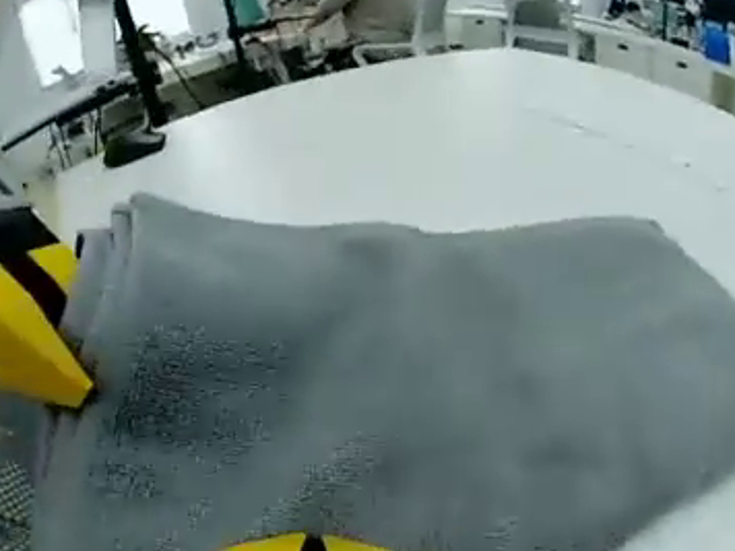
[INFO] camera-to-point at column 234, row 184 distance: 403 mm
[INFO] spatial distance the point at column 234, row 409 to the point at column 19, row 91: 4069 mm
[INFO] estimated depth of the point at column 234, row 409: 124 mm
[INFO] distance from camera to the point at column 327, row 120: 545 mm
